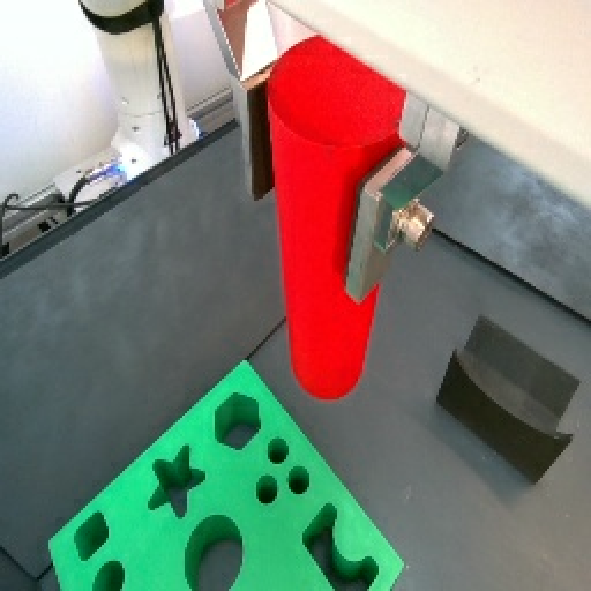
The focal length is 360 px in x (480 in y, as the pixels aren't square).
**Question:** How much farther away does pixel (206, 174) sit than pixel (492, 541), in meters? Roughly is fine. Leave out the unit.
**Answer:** 0.11

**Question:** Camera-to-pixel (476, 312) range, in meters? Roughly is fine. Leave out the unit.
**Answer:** 0.53

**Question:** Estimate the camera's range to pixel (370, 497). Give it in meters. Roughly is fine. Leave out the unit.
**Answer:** 0.39

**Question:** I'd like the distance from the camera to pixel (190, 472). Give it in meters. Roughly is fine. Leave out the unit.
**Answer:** 0.40

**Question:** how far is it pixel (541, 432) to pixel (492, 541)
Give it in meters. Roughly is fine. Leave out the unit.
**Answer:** 0.10

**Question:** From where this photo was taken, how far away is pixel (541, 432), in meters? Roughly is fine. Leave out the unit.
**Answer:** 0.36

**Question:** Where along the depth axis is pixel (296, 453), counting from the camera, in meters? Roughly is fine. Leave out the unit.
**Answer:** 0.37

